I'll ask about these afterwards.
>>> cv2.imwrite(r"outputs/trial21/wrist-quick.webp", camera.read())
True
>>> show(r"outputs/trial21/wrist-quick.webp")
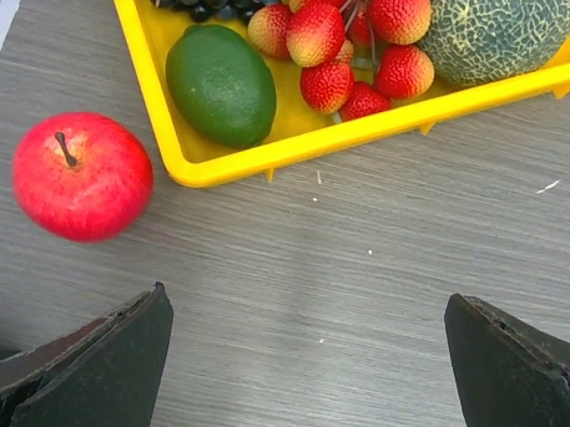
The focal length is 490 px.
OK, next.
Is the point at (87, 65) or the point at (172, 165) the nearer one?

point at (172, 165)

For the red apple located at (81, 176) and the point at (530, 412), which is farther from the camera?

red apple located at (81, 176)

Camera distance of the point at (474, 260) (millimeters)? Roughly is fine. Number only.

356

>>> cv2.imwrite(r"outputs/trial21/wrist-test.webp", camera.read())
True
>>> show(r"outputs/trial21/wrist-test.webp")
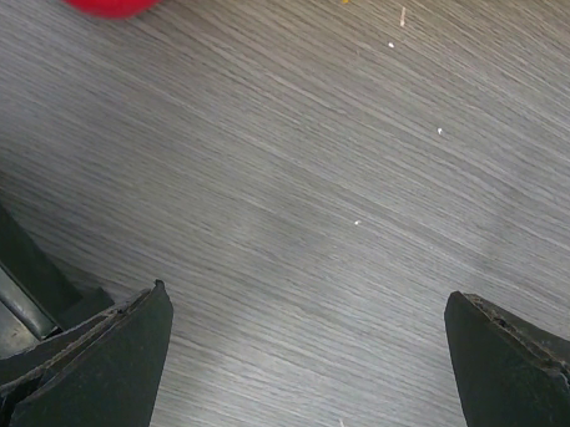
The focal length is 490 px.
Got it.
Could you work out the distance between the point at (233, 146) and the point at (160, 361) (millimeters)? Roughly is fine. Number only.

146

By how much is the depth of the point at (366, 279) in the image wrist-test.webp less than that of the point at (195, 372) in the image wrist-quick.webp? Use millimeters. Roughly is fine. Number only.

48

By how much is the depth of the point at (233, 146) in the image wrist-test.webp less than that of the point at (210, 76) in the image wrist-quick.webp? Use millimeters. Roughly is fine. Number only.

45

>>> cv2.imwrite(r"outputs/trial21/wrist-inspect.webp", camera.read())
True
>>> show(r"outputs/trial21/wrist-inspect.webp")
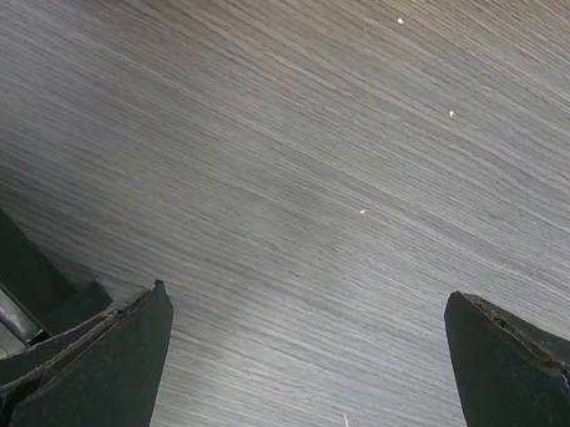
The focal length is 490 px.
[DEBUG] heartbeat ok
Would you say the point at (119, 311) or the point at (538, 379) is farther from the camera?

point at (119, 311)

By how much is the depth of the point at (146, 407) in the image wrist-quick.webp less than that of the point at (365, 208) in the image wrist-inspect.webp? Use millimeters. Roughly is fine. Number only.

132

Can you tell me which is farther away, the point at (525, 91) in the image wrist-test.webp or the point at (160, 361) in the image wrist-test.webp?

point at (525, 91) in the image wrist-test.webp

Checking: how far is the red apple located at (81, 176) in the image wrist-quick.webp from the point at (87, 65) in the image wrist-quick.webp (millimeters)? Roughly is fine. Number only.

129

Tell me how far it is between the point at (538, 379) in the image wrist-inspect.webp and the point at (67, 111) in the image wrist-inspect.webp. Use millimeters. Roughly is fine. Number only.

228

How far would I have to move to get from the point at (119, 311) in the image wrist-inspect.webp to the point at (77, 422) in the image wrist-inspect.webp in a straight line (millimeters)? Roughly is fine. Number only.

36

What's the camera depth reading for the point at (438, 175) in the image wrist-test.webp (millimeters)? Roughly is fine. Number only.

281

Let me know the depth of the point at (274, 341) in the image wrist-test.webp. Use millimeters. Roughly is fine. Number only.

267

